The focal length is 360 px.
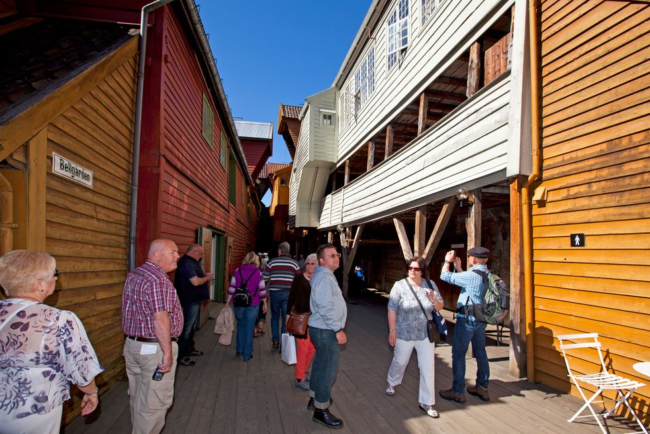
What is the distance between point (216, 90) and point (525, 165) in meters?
7.87

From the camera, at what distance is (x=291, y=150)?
24.2 m

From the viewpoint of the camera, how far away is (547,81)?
486cm

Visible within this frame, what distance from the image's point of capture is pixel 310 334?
3.57 m

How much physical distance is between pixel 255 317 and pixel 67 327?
3.66m

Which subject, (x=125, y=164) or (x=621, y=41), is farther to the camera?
(x=125, y=164)

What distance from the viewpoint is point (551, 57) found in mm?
4833

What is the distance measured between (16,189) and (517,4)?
6308mm

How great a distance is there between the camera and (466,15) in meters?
6.19

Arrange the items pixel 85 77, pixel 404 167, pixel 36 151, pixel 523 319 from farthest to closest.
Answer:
pixel 404 167 → pixel 523 319 → pixel 85 77 → pixel 36 151

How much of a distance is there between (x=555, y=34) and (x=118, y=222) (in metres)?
6.31

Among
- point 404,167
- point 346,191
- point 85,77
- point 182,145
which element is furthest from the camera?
point 346,191

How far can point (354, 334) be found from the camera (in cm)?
767

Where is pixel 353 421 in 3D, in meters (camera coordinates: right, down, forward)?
(0.28, 2.07, 3.66)

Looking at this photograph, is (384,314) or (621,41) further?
(384,314)

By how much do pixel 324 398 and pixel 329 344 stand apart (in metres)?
0.54

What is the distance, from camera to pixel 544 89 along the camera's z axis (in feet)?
16.0

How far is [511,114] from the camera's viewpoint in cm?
493

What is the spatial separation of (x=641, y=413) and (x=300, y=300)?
3632 mm

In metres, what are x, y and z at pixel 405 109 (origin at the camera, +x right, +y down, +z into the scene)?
(1.92, -2.56, 8.67)

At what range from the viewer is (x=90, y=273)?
4.12m

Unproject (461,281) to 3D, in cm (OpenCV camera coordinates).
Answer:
(160, 75, 423)

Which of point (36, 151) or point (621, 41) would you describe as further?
point (621, 41)
